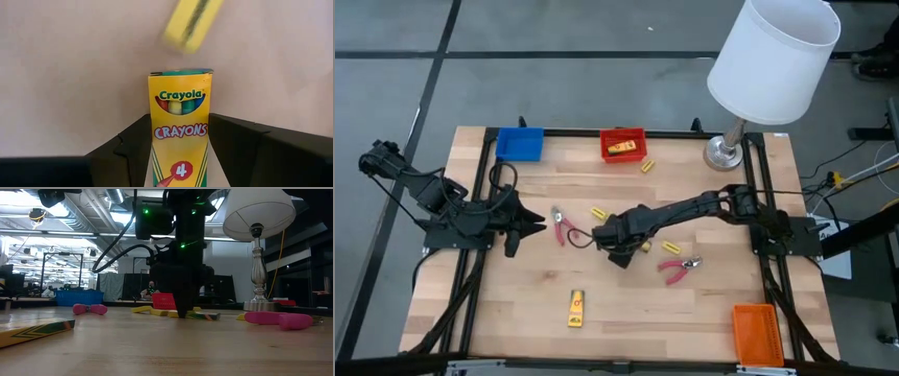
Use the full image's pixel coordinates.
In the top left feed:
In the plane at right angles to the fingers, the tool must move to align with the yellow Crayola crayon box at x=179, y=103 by 0.003m left and 0.016m up.
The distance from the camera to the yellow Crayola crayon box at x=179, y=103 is 0.097m.
